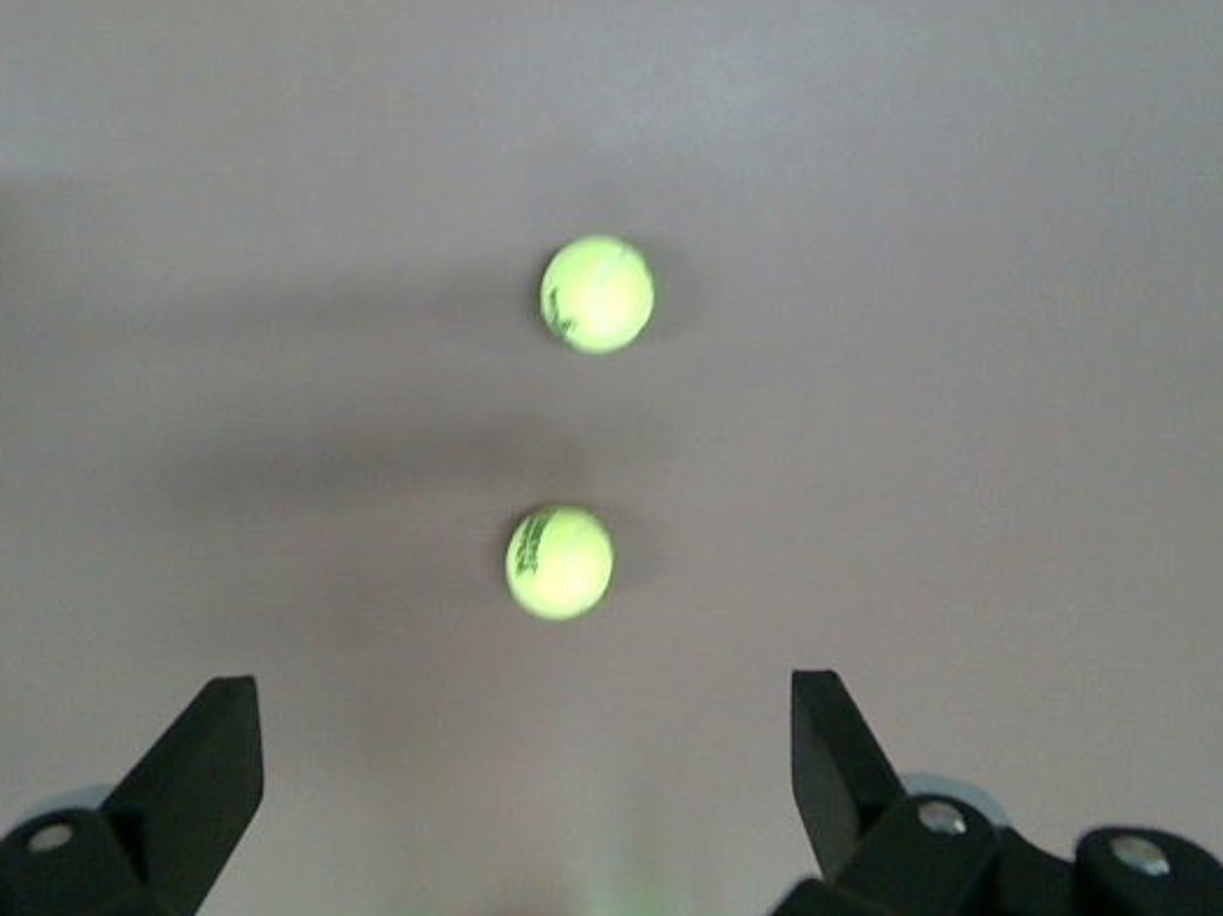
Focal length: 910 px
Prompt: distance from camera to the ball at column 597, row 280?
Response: 52.2 cm

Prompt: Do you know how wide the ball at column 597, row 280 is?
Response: 6.6 cm

